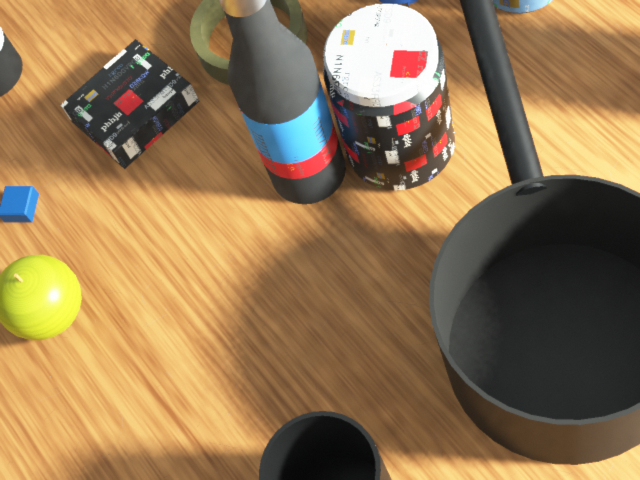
The distance between the lens and the jar at pixel (390, 96) is 755 mm.
distance from the box at pixel (130, 103) to the block at pixel (18, 204) is roughly 121 mm
The photo places the box at pixel (130, 103) at a depth of 916 mm.
The z-distance from the camera to the block at pixel (18, 204) is 905 mm.
From the lens, the spot at (321, 170) is about 841 mm away.
The distance between the camera and the spot at (616, 409) comes out to 756 mm.
The camera sees the spot at (600, 265) at a depth of 805 mm.
